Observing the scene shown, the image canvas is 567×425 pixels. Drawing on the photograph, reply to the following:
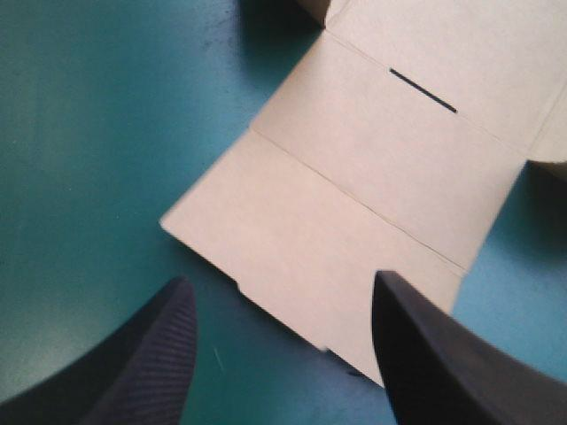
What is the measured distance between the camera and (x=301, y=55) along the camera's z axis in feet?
1.121

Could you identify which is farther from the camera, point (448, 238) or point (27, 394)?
point (448, 238)

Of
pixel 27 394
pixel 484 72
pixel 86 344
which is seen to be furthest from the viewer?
pixel 484 72

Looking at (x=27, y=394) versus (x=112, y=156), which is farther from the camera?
(x=112, y=156)

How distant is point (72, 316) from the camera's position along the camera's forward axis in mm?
279

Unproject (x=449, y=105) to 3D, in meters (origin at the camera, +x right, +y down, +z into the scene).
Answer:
(0.129, -0.065, 0.335)

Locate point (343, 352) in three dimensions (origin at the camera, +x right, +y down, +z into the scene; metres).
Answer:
(0.040, 0.103, 0.279)

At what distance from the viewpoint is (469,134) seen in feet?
1.078

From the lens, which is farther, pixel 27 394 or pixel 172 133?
pixel 172 133

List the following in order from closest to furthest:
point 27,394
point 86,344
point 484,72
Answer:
point 27,394, point 86,344, point 484,72

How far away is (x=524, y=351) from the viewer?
286mm

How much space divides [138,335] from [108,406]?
0.023 meters

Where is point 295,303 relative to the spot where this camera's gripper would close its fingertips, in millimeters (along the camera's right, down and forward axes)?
(8, 42, 167)

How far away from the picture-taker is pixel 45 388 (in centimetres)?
7.0

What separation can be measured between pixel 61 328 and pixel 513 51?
0.384 m

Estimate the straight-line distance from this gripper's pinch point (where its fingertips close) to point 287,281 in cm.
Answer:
17.3

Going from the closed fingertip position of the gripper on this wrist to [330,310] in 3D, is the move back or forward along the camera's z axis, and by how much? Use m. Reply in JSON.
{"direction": "forward", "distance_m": 0.167}

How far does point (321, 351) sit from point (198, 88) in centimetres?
20.5

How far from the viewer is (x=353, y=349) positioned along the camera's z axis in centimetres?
28.0

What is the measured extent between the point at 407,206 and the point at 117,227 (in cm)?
20.1

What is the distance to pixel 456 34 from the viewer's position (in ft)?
1.157

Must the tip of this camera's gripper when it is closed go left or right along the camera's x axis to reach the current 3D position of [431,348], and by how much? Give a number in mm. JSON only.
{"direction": "right", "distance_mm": 26}

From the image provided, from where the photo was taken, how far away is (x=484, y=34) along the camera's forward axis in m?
0.354

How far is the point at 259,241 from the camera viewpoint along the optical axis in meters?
0.297

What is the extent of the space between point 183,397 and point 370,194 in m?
0.228

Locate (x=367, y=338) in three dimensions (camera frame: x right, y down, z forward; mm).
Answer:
(56, 95, 283)

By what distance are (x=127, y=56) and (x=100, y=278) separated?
16.7 centimetres
